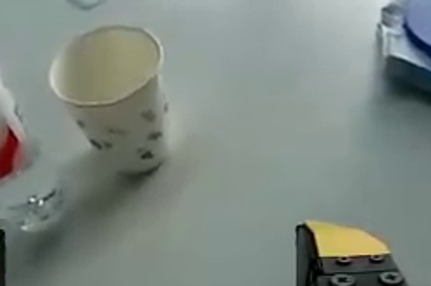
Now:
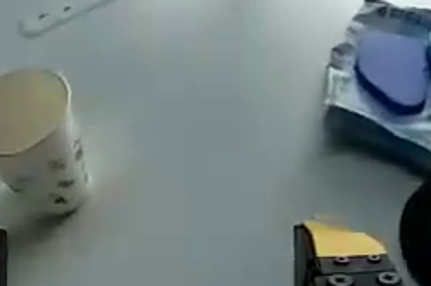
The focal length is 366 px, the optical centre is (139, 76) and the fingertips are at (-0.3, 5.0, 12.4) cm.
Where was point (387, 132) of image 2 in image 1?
out of view
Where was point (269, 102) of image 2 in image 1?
[329, 58]
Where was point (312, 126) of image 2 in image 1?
[372, 78]
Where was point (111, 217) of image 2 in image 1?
[194, 171]
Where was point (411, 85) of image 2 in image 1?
out of view
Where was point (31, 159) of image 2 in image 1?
[125, 110]
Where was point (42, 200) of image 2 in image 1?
[128, 156]
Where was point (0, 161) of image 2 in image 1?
[94, 112]
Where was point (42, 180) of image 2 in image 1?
[133, 132]
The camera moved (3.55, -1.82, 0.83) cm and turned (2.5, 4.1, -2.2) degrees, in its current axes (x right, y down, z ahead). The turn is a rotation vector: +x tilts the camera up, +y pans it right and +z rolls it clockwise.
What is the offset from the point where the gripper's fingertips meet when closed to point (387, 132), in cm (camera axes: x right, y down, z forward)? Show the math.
In image 1: out of view, so can't triangulate
Estimated depth ≈ 20.9 cm
Right of the camera ≈ 17.2 cm
Down from the camera ≈ 3.8 cm
From the fingertips = (right, down, depth) - fingertips = (17.2, 3.8, 20.9) - (-0.3, 5.0, 12.4) = (17.5, -1.2, 8.5) cm
Between the fingers? no
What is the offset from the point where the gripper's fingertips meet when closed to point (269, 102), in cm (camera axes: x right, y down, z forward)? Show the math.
In image 1: (329, 58)
Lens distortion: too large to triangulate
Estimated depth ≈ 28.3 cm
Right of the camera ≈ 10.6 cm
Down from the camera ≈ 2.1 cm
From the fingertips = (right, down, depth) - fingertips = (10.6, 2.1, 28.3) - (-0.3, 5.0, 12.4) = (10.9, -2.9, 15.9) cm
Between the fingers? no
